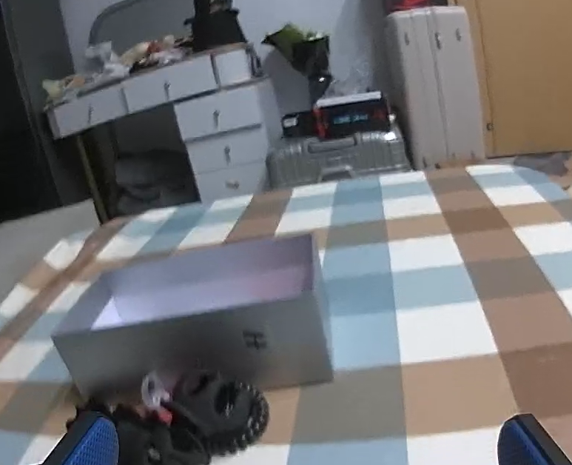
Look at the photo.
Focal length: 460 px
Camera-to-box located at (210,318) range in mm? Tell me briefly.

258 millimeters or so.

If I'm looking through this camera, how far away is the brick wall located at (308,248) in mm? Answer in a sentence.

I don't see the brick wall anywhere in the frame.

